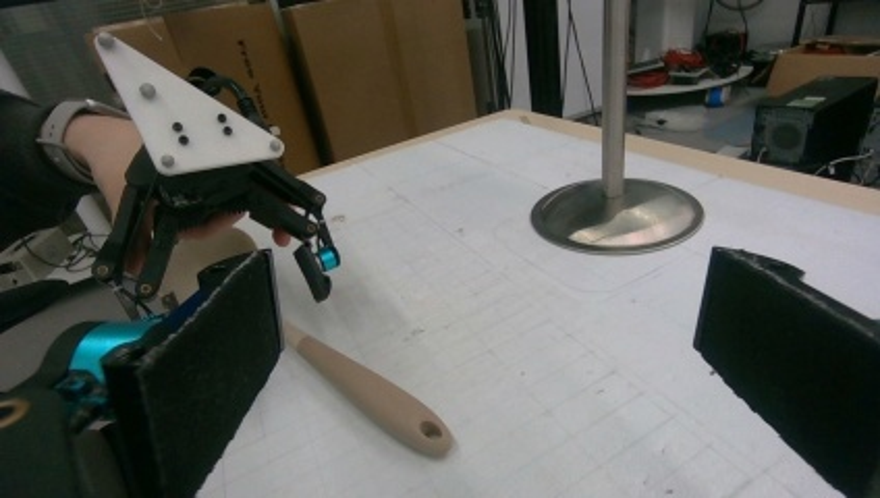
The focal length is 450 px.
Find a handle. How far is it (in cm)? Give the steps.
Position in the image: (387, 403)
Opposite edges: (354, 404), (376, 374)
Size in pixels = √((376 − 354)² + (404 − 374)²) = 37 px
Actual size ≈ 2.1 cm
Depth = focal length × actual size ÷ size in pixels = 450 × 2.1 ÷ 37 = 25.5 cm
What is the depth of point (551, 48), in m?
1.371
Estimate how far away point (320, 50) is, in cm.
183.1
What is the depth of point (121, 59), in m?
0.209
